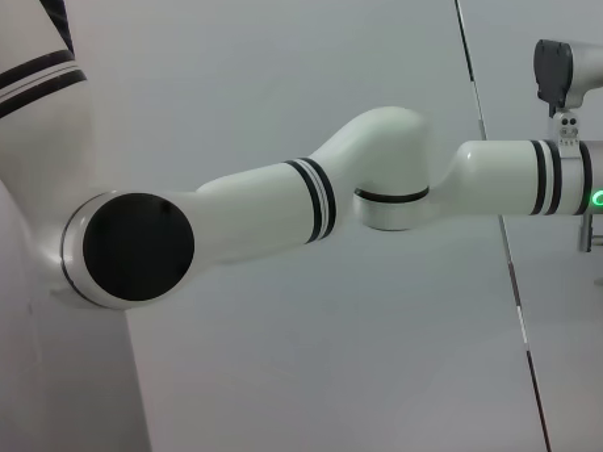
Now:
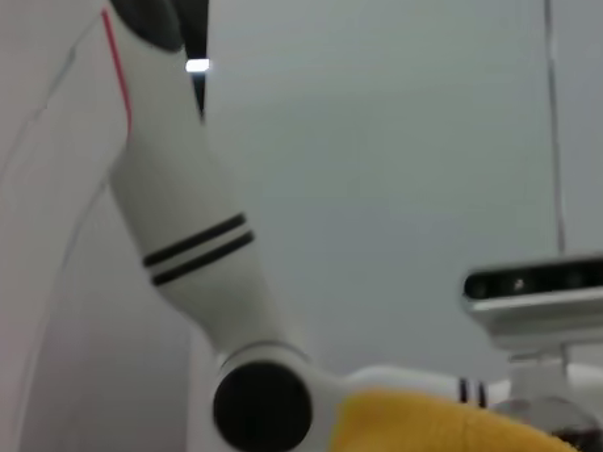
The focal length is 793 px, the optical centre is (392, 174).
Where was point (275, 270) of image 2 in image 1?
[166, 106]
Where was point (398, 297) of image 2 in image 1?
[300, 110]
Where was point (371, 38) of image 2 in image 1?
out of view
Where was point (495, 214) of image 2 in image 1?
[383, 6]
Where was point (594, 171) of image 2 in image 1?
out of view
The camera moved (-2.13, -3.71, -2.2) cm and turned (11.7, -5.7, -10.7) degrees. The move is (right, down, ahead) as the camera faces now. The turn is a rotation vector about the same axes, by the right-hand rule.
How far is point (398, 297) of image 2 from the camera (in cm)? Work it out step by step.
Match in image 1: (300, 110)
Lens distortion: small
Without the rotation = (300, 110) rotated by (-11.7, 5.7, 10.7) degrees = (377, 263)
Shift in y = 263 - 297 = -34 px
Pixels from centre = 263 - 174 = 89 px
Depth = (focal length * move down - pixels from centre * move ahead) / shift = (793 * (-3.71) - 89 * (-2.2)) / (-34) = (-2942.03 - (-195.8)) / (-34) = -2746.23 / (-34) = 80.8 cm
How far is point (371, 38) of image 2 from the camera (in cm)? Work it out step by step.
Match in image 1: out of view, so can't triangulate
Depth by eye ≈ 87.2 cm
